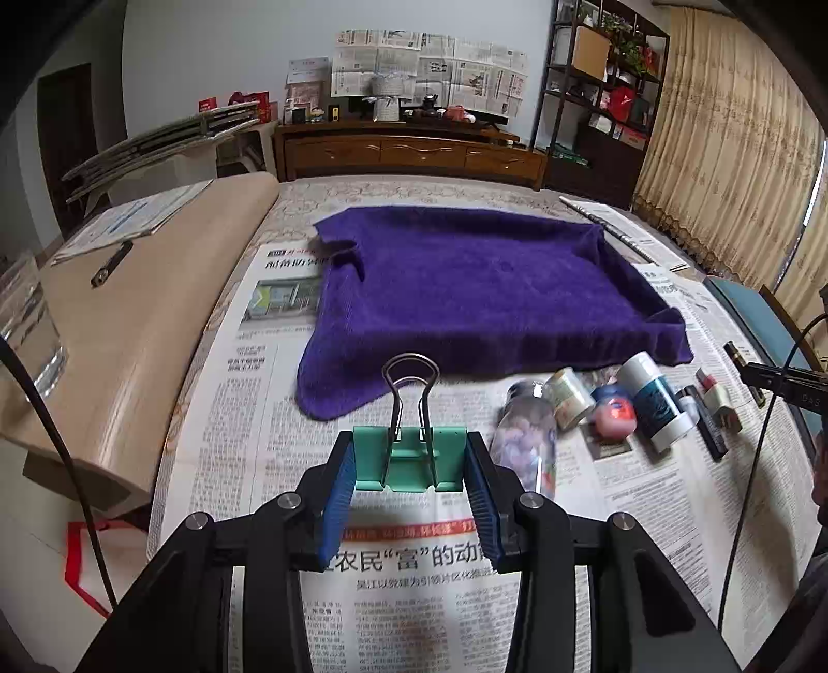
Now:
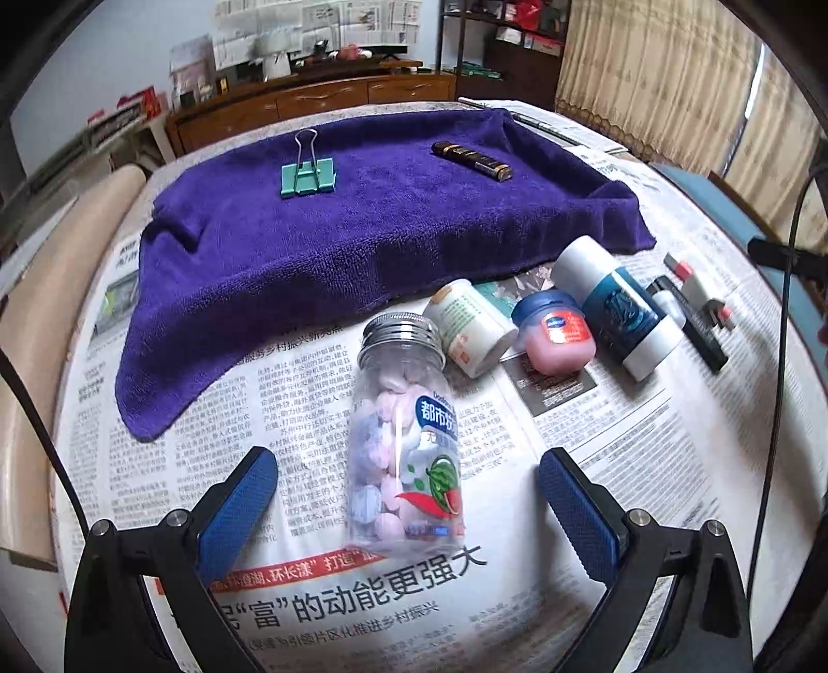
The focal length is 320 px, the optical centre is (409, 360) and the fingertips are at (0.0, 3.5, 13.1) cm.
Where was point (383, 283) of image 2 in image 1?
[519, 358]
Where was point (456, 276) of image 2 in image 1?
[563, 363]
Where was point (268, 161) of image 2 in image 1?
[417, 226]
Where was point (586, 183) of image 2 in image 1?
[650, 304]
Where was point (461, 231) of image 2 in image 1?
[571, 336]
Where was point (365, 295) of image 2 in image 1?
[508, 363]
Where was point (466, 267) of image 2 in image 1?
[568, 359]
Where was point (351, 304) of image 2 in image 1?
[499, 367]
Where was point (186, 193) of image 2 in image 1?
[358, 235]
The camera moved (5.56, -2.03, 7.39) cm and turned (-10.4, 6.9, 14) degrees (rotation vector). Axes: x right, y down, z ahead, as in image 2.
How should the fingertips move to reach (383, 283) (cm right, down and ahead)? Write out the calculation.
Match in image 1: (519, 358)
Lens distortion: too large to triangulate
Depth by eye ≈ 14.2 cm
Right of the camera = (x − centre x) × depth ÷ focal length = (383 − 409) × 14.2 ÷ 320 = -1.2 cm
Down from the camera = (y − centre y) × depth ÷ focal length = (283 − 360) × 14.2 ÷ 320 = -3.4 cm
From the fingertips = (right, down, depth) − fingertips = (-1.2, -3.4, 14.2) − (0.0, 3.5, 13.1) = (-1.2, -6.9, 1.1) cm
Between the fingers? no
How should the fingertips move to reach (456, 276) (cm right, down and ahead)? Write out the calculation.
Match in image 1: (563, 363)
Lens distortion: too large to triangulate
Depth by eye ≈ 15.5 cm
Right of the camera ≈ 2.4 cm
Down from the camera ≈ -4.2 cm
From the fingertips = (right, down, depth) − fingertips = (2.4, -4.2, 15.5) − (0.0, 3.5, 13.1) = (2.4, -7.7, 2.4) cm
Between the fingers? no
